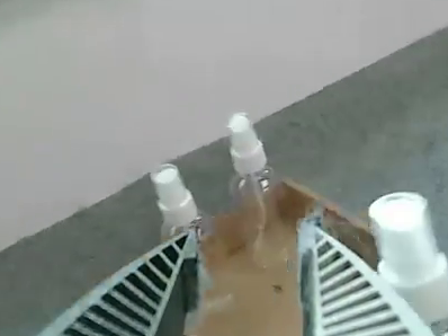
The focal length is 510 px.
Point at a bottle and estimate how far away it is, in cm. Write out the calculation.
Location: (253, 180)
Edge pixels: (232, 193), (273, 186)
Size in pixels = √((273 - 232)² + (193 - 186)²) = 42 px
True size ≈ 3.1 cm
Depth = focal length × true size / size in pixels = 510 × 3.1 / 42 = 37.6 cm
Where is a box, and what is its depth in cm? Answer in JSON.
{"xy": [249, 335], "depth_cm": 37.4}
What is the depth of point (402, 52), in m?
0.596
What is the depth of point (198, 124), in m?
0.555
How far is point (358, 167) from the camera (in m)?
0.475
